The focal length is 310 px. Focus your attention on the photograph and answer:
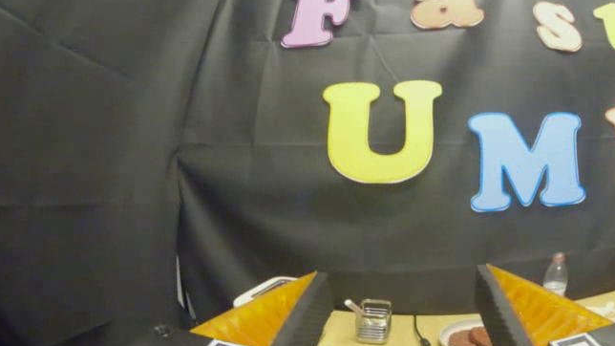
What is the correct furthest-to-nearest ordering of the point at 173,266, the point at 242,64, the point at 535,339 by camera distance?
the point at 242,64
the point at 173,266
the point at 535,339

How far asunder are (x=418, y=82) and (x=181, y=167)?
32.99 inches

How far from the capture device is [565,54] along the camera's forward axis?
2.144 feet

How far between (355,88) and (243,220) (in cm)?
57.3

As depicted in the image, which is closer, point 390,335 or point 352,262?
point 390,335

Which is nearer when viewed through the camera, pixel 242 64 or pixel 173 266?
pixel 173 266

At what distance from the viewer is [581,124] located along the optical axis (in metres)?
0.619

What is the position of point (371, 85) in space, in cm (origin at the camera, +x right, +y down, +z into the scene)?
(18.1, -29.4, 85.6)

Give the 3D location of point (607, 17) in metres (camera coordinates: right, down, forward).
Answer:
(1.094, -0.667, 0.573)

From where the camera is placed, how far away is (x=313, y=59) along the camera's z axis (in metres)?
0.933

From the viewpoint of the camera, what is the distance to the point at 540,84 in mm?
686

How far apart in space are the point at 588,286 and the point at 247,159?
3.737 feet

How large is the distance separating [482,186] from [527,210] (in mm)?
157

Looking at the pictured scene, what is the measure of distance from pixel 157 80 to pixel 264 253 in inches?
27.96

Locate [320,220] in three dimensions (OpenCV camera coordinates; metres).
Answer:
(0.033, 0.154, 0.872)

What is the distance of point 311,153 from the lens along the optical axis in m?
0.893

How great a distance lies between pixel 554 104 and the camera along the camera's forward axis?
2.178 feet

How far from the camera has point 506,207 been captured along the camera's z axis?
2.300 feet

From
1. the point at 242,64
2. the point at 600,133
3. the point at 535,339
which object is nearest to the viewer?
the point at 535,339

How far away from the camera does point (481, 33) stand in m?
0.774

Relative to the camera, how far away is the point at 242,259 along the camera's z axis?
94.2 centimetres

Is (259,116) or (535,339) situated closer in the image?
(535,339)

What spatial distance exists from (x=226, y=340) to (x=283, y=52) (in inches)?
40.49
